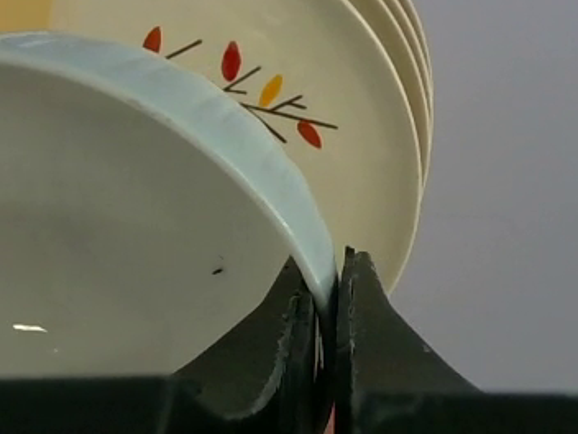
> For this image, determine the depth of the spot at pixel (199, 387). A rough figure will do.
8 cm
> what is distance of the spot at pixel (344, 337) to the camera
A rough figure will do.
10 cm
> quick q: the spot at pixel (173, 257) farther from cam than the spot at pixel (426, 64)?
no
> Camera-to-spot at pixel (28, 66) range? A rough figure will do.
11 cm
> Find the depth of the spot at pixel (329, 78). A rough figure will do.
23 cm
> What's the range from the camera to the spot at pixel (572, 280)? A rough figure will do.
54 cm
> Now find how far the spot at pixel (329, 78) is from the spot at pixel (572, 280). A rough figure will do.
40 cm
